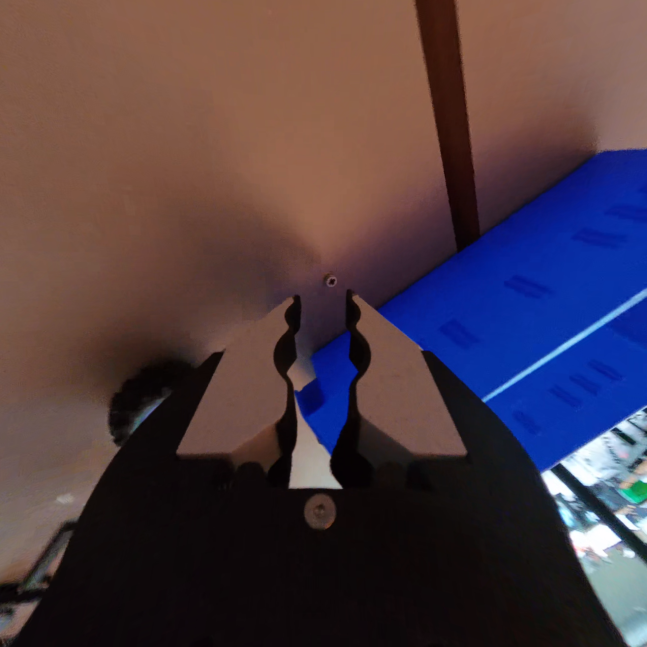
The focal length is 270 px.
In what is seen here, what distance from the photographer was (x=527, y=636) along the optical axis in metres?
0.04

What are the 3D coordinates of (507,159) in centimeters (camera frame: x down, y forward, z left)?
(-10.8, 17.8, -12.1)

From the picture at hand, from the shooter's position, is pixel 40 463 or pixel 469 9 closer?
pixel 469 9

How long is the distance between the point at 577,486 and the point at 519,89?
47.77 inches

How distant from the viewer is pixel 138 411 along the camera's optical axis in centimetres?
14.6

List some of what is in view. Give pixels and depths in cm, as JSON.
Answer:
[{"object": "blue bin", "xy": [507, 315], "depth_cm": 14.6}]

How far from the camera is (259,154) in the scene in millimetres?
130

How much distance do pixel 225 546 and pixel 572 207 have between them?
246 millimetres

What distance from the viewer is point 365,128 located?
5.52 inches

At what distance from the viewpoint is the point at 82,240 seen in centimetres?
12.5

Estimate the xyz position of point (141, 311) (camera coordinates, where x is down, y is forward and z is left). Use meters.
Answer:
(-0.007, 0.151, 0.101)

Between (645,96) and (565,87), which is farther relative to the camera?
(645,96)

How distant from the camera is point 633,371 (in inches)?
10.31

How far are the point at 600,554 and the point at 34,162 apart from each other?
6502 millimetres

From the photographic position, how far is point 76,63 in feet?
0.32

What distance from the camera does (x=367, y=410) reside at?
7.3 centimetres

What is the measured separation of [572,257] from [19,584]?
1.640 feet

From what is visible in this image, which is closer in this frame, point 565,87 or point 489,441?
point 489,441
